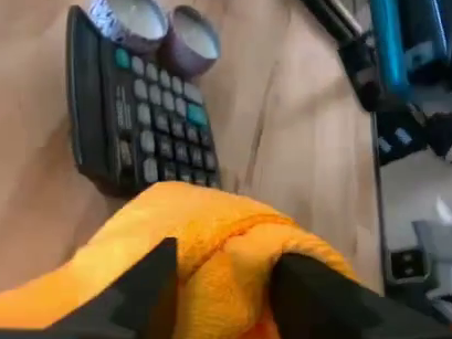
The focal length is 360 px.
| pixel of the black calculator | column 146, row 125 |
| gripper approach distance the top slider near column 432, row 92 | top slider not found |
